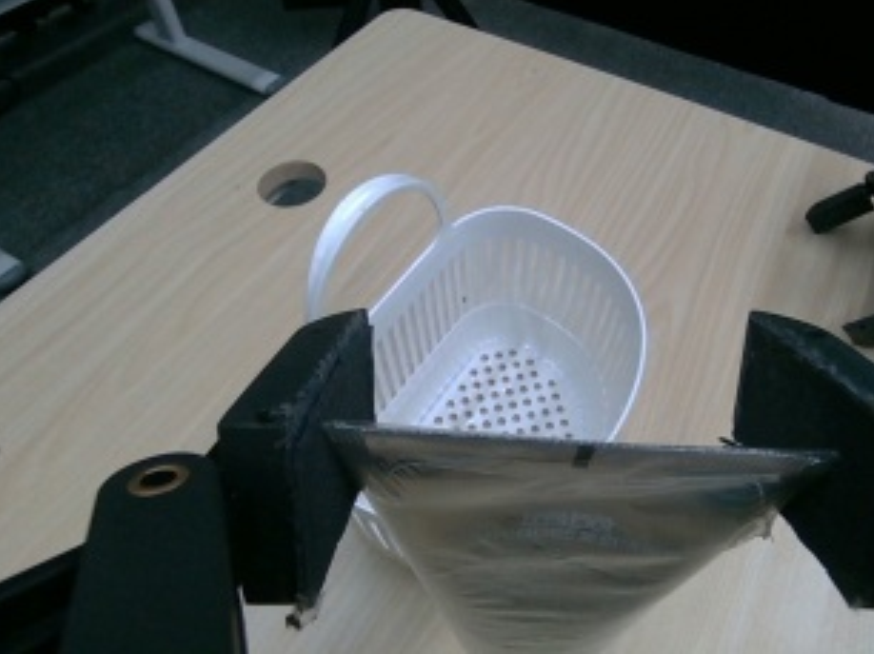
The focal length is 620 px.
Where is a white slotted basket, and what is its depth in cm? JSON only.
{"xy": [509, 318], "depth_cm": 36.3}
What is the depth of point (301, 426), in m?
0.071
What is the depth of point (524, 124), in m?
0.502
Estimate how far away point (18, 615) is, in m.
0.060
